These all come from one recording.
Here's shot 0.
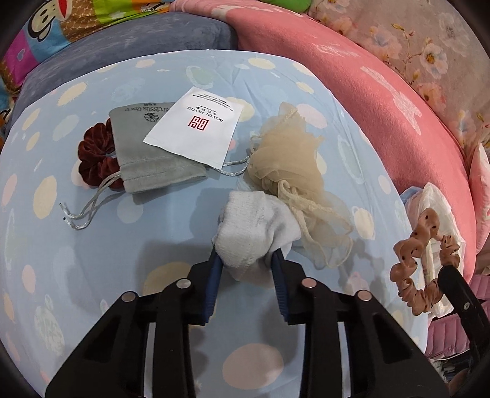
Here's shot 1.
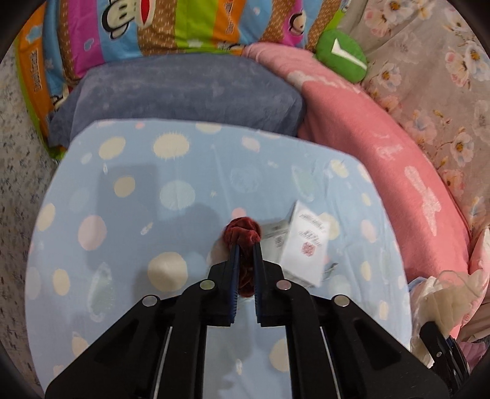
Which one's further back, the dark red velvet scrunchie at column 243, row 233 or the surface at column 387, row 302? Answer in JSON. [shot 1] {"estimate": "surface at column 387, row 302"}
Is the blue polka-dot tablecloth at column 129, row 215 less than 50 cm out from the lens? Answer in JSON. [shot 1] {"estimate": true}
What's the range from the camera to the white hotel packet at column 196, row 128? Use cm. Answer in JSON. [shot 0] {"estimate_cm": 15.5}
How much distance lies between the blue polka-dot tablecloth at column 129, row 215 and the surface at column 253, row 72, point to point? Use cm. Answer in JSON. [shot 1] {"estimate_cm": 64.2}
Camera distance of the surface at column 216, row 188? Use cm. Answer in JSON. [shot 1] {"estimate_cm": 26.2}
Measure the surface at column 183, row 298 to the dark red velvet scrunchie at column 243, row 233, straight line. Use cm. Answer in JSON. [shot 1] {"estimate_cm": 6.9}
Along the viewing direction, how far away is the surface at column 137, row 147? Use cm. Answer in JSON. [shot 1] {"estimate_cm": 26.5}
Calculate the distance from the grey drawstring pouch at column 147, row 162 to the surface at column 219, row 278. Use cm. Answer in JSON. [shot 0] {"estimate_cm": 9.6}
